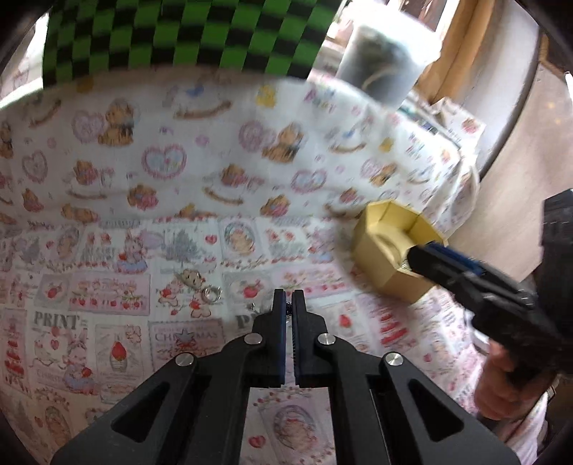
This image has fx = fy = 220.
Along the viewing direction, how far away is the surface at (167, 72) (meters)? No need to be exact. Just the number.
0.09
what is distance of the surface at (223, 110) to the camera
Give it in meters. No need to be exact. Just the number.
0.13
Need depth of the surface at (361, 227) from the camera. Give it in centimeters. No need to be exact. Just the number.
23
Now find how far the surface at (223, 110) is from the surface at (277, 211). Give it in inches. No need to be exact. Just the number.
5
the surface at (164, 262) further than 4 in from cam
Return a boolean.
true
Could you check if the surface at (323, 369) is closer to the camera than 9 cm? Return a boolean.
true
